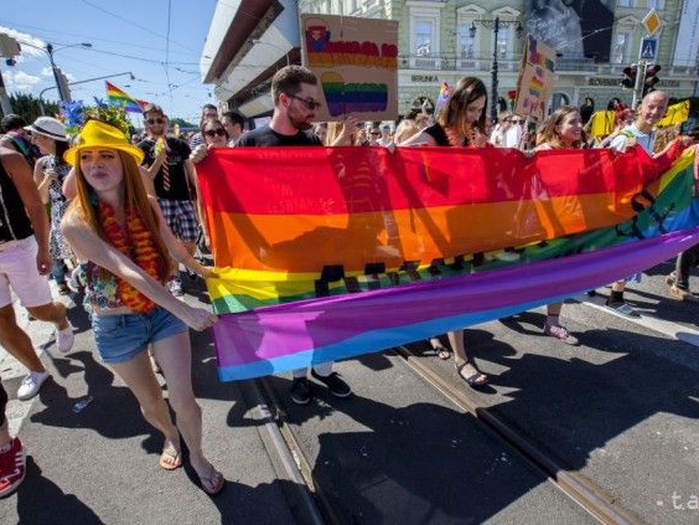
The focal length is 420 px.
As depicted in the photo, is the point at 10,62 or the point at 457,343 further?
the point at 10,62

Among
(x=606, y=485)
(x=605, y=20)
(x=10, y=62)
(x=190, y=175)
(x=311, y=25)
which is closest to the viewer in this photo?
(x=606, y=485)

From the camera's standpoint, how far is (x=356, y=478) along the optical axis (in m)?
2.50

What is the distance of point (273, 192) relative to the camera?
8.34ft

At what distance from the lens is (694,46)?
3436 cm

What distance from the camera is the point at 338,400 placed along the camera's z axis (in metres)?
3.27

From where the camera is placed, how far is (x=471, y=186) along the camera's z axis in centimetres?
306

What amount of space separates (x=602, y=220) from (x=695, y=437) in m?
1.84

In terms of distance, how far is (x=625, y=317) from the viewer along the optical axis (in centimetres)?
433

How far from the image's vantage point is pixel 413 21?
28.4 meters

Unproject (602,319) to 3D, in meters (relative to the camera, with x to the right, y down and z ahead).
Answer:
(2.67, 0.60, 4.31)

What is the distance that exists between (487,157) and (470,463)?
2.11 metres

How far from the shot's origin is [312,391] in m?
3.39

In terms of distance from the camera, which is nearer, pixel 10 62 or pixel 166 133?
pixel 166 133

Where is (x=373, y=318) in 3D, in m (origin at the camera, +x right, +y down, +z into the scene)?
(0.15, 0.35, 2.60)

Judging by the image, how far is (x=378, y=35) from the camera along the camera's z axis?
9.73ft

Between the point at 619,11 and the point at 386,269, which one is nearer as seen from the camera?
the point at 386,269

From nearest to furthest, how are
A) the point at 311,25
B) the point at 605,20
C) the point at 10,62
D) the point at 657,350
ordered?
1. the point at 311,25
2. the point at 657,350
3. the point at 10,62
4. the point at 605,20

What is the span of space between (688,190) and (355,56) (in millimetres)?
3594

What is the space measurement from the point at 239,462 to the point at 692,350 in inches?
154

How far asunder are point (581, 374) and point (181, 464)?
309 centimetres

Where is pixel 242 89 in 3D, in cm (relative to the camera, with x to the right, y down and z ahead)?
(-1198, -1929, 4690)

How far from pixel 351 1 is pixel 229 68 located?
24.4 m
